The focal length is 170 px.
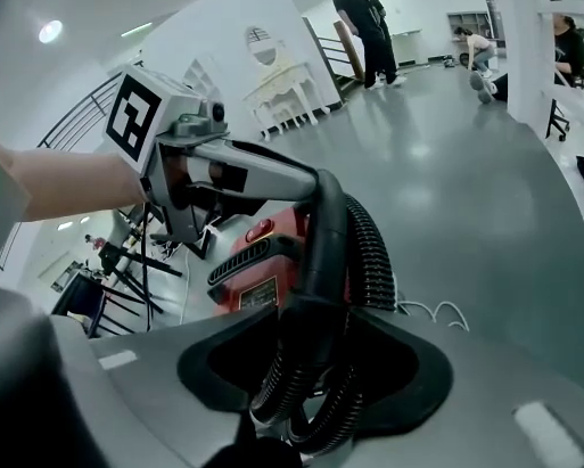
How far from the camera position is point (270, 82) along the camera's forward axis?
67.37 inches

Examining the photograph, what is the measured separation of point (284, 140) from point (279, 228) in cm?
225.8

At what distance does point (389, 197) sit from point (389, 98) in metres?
1.764

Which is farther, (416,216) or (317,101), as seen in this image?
(317,101)

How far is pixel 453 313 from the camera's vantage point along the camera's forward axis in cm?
33.8

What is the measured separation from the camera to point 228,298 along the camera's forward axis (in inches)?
9.05

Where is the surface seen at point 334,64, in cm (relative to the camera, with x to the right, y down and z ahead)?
(75.4, -338.7, 247.0)

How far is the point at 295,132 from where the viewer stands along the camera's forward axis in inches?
84.38

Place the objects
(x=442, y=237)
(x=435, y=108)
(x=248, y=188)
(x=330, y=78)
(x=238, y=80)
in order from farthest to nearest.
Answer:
(x=238, y=80) → (x=330, y=78) → (x=435, y=108) → (x=442, y=237) → (x=248, y=188)

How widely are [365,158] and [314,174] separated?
1091 millimetres

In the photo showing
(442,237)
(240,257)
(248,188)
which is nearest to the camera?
(248,188)

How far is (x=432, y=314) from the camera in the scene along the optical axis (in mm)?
379

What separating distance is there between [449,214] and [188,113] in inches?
31.13

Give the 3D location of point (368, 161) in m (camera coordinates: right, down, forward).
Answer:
(0.486, -0.469, 0.985)

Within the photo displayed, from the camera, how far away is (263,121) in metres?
2.500

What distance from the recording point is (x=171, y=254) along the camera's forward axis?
176.4 cm

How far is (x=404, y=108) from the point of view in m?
1.191

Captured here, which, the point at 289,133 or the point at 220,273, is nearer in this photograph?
the point at 220,273

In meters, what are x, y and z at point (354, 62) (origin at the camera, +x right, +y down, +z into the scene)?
(1.144, -3.381, 2.326)

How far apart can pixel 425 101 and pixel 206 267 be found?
2421mm

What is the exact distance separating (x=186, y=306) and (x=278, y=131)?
2800mm

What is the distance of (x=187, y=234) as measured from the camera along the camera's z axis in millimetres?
165

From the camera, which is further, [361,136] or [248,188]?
[361,136]
